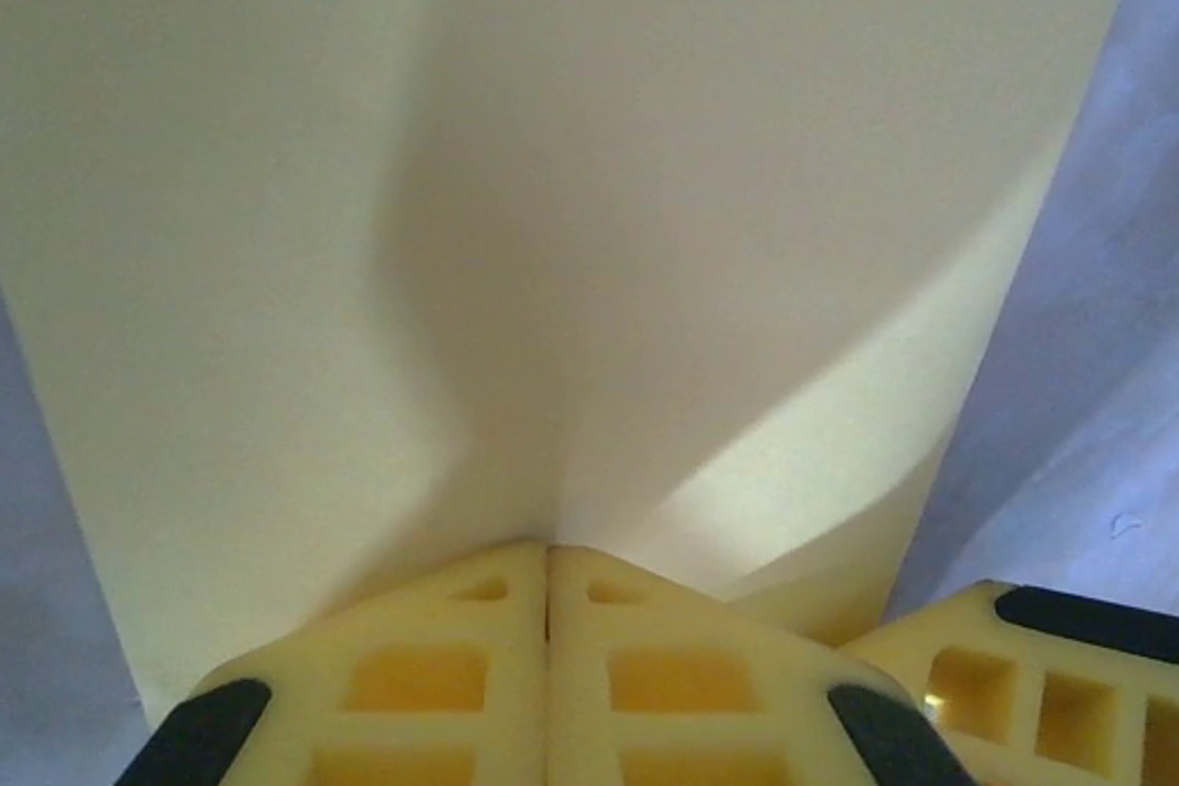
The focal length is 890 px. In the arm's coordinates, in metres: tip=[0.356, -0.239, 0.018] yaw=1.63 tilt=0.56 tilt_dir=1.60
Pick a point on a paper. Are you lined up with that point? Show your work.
Paper: at (498, 127)
Where the gripper would land: (542, 582)
Offset right in the image ≈ -0.005 m
Offset up in the image ≈ 0.051 m
Image right, in the arm's axes = (cos(yaw), sin(yaw)) = (cos(1.63), sin(1.63)) = (-0.059, 0.998)
Image up, in the arm's axes = (-sin(yaw), cos(yaw)) = (-0.998, -0.059)
Move = offset right · image right + offset up · image up = -0.005 · (-0.059, 0.998) + 0.051 · (-0.998, -0.059) = (-0.051, -0.008) m
Goal = tip + move = (0.356, -0.239) + (-0.051, -0.008) = (0.305, -0.247) m
Length of the move = √((-0.051)² + (-0.008)²) = 0.052 m
Lined up (within 0.02 m)? 0.052 ≥ 0.02, so no
